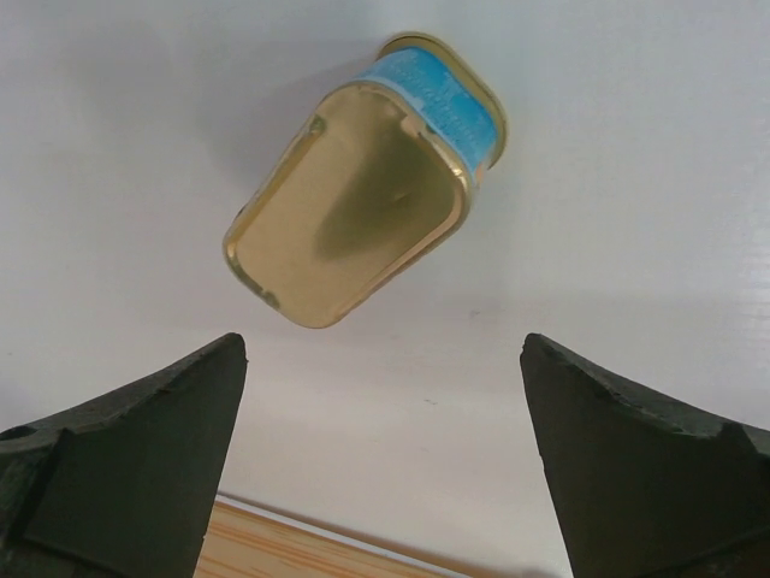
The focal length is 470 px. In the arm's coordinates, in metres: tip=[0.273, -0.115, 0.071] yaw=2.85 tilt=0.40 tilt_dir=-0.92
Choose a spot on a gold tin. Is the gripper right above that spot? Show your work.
Gold tin: at (375, 181)
Spot straight below the gripper: (433, 237)
Offset right in the picture: about -0.007 m
Offset up in the picture: about 0.047 m
Picture right, in the arm's axes = (cos(yaw), sin(yaw)) = (cos(2.85), sin(2.85)) = (-0.958, 0.287)
Picture up, in the arm's axes = (-sin(yaw), cos(yaw)) = (-0.287, -0.958)
Move = offset right * picture right + offset up * picture up = -0.007 * (-0.958, 0.287) + 0.047 * (-0.287, -0.958) = (-0.007, -0.047) m
Goal = tip + move = (0.273, -0.115) + (-0.007, -0.047) = (0.266, -0.162) m
Distance to move = sqrt((-0.007)^2 + (-0.047)^2) = 0.048 m
Lined up (within 0.02 m)? 0.048 >= 0.02, so no
